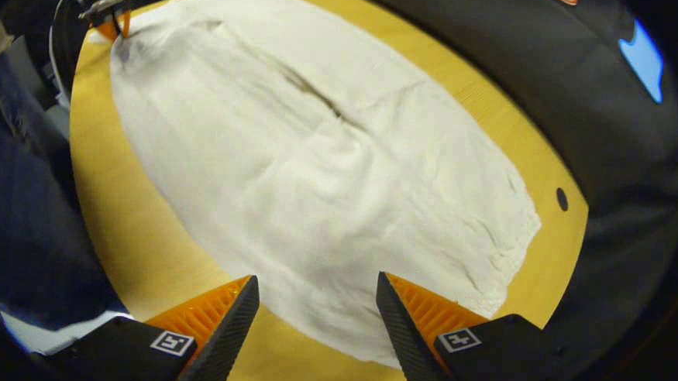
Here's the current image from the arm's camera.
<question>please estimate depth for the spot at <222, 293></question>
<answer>approximately 11.1 cm</answer>
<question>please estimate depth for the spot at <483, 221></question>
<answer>approximately 24.1 cm</answer>
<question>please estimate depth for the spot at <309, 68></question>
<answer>approximately 27.0 cm</answer>
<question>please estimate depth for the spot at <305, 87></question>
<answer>approximately 26.1 cm</answer>
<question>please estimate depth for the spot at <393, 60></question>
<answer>approximately 31.4 cm</answer>
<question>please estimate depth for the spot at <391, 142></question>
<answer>approximately 25.2 cm</answer>
